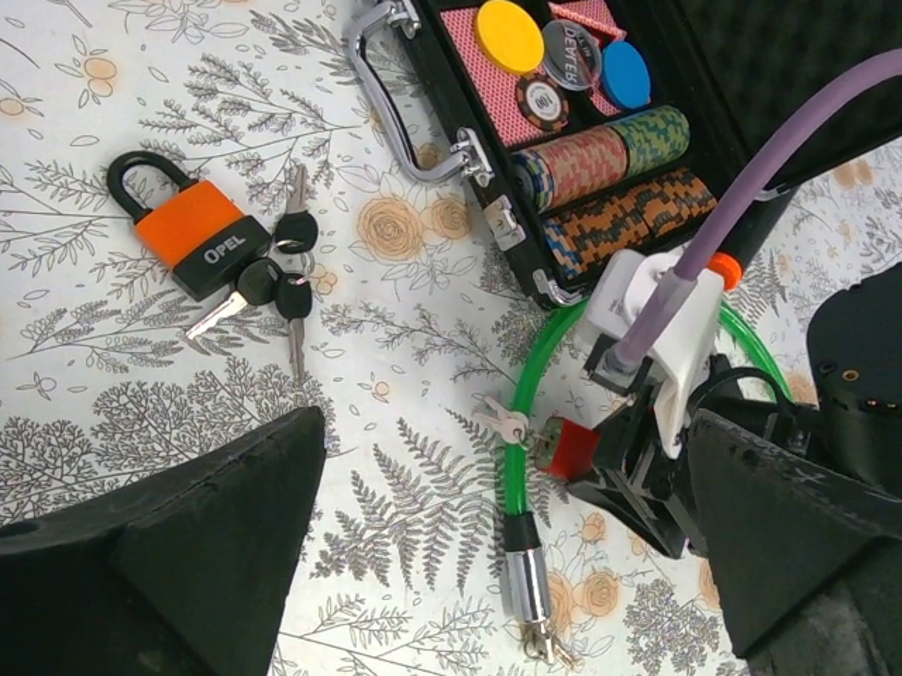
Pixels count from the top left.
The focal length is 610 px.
How far away does the key @ (255, 282) sit from the point where this was shot? -> 0.295 m.
How far away does the lock @ (198, 233) sit from the point where this was shot? -> 0.276 m.
the lock @ (198, 233) broader than 0.02 m
(yes/no) -> Yes.
I'd like the real length of the lock @ (198, 233), please. -> 0.076 m.
